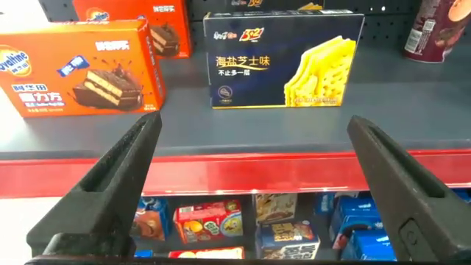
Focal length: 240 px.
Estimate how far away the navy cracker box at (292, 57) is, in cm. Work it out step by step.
Physical span ≈ 15.8 cm
Opposite edges: (207, 60), (353, 56)
Span in the image = √((353 − 207)² + (60 − 56)²) = 146 px
Depth = focal length × physical span / span in the image = 240 × 15.8 / 146 = 26.0 cm
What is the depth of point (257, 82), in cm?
27.5
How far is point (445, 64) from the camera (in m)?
0.40
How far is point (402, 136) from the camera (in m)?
0.26
